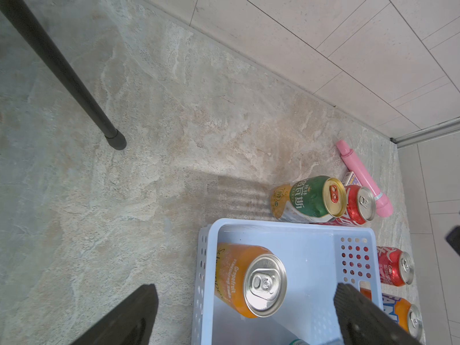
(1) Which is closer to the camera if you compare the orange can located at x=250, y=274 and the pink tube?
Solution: the orange can
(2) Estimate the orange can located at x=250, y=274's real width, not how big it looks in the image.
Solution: 7.4cm
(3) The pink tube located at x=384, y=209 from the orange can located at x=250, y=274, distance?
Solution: 47.4cm
